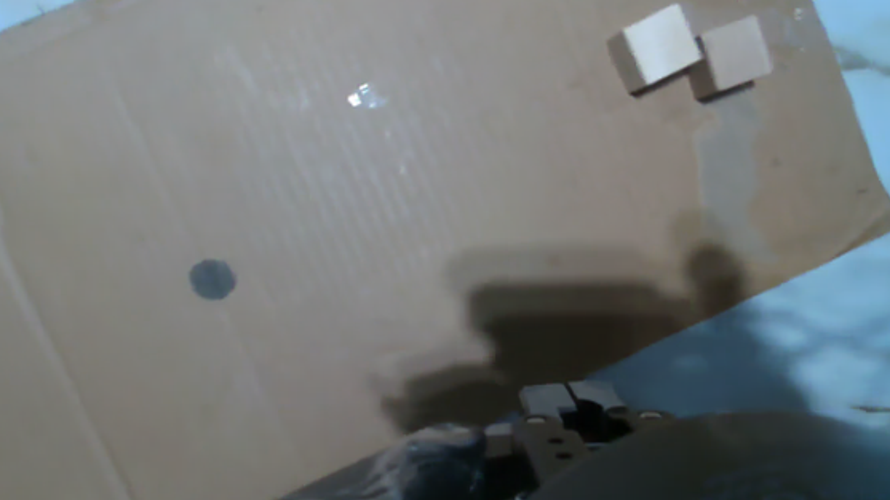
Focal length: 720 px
What's the block located at (652, 48)'s width? 38 mm
What is the true 3D distance from the cardboard located at (344, 120) to the block located at (652, 48)? 159 mm
